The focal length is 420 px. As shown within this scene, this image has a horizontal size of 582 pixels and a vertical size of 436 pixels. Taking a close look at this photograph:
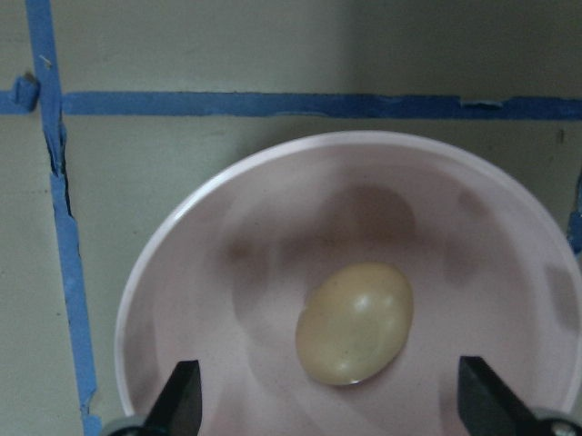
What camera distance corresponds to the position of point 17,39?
0.554 feet

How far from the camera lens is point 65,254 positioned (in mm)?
194

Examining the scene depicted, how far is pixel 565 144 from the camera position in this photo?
186mm

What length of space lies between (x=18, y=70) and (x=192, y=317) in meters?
0.124

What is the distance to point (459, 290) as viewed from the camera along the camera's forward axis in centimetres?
18.0

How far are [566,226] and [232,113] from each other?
162 mm

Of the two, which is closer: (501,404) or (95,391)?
(501,404)

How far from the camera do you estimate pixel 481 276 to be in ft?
0.551

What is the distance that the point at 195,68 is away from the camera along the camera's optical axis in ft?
0.569

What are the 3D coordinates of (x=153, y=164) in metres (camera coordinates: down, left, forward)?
(-0.023, 0.062, 0.183)

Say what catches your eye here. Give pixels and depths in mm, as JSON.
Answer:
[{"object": "egg", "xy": [355, 322], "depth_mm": 166}]

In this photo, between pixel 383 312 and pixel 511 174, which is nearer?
pixel 383 312

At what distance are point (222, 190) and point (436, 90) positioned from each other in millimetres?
101

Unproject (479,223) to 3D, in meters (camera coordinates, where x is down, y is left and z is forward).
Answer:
(0.002, -0.067, 0.153)

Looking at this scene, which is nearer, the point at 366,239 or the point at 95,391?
the point at 366,239

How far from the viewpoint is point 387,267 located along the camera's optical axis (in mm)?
175

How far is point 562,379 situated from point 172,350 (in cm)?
13.7

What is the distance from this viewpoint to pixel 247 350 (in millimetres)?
195
